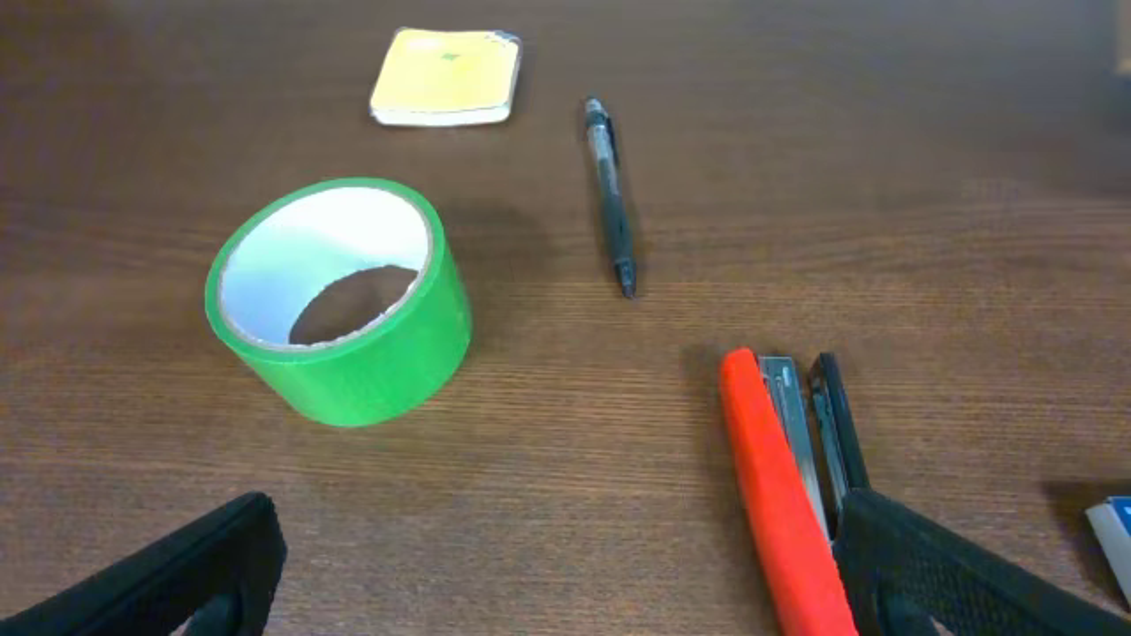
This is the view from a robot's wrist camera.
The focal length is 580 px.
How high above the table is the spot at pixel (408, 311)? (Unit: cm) 4.9
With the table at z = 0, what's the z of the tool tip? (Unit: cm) 10.6
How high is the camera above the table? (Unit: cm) 20.3
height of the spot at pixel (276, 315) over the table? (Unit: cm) 1.7
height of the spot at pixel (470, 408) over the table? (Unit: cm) 0.0
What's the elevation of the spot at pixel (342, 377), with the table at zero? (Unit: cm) 3.6
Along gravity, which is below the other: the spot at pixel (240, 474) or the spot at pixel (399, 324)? spot at pixel (240, 474)
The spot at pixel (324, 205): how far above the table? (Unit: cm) 4.5
